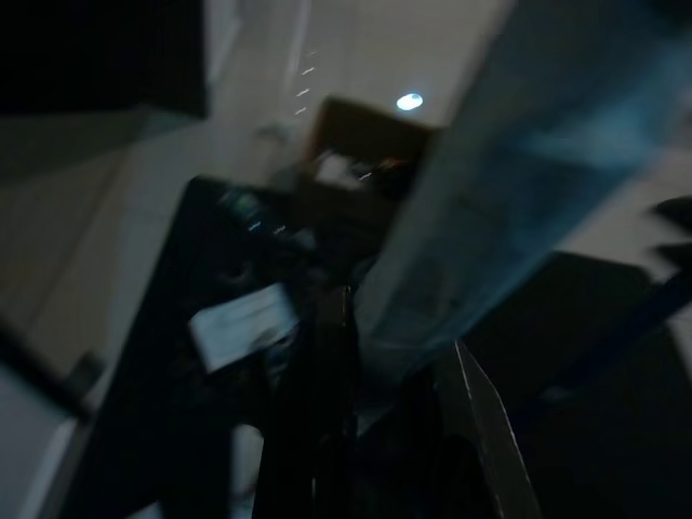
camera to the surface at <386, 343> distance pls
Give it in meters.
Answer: 0.072 m or so.
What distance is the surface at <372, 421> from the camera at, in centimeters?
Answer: 8.4 cm, roughly.
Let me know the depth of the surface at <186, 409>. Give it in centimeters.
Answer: Somewhere near 71.0 cm.
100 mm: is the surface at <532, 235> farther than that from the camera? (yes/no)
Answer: No
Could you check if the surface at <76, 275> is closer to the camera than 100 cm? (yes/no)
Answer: Yes
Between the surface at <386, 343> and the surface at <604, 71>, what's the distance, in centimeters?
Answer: About 4.8 cm apart.
